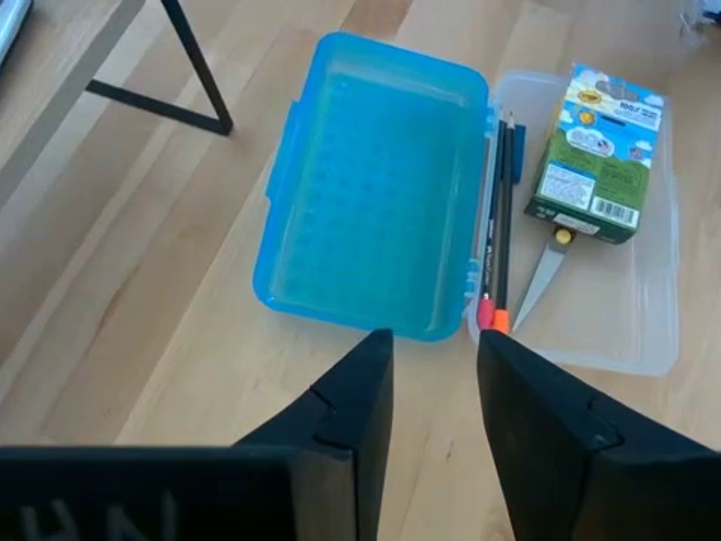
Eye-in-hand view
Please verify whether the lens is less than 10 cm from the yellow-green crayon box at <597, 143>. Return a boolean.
False
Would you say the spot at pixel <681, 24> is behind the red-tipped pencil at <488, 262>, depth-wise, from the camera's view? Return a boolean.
True
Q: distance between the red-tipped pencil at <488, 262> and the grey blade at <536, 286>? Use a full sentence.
The direct distance between the red-tipped pencil at <488, 262> and the grey blade at <536, 286> works out to 4.0 cm.
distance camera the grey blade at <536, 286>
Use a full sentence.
From where the picture was taken, the grey blade at <536, 286> is about 34.0 cm away.
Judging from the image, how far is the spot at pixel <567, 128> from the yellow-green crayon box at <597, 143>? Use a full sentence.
The direct distance between the spot at pixel <567, 128> and the yellow-green crayon box at <597, 143> works out to 2.3 cm.
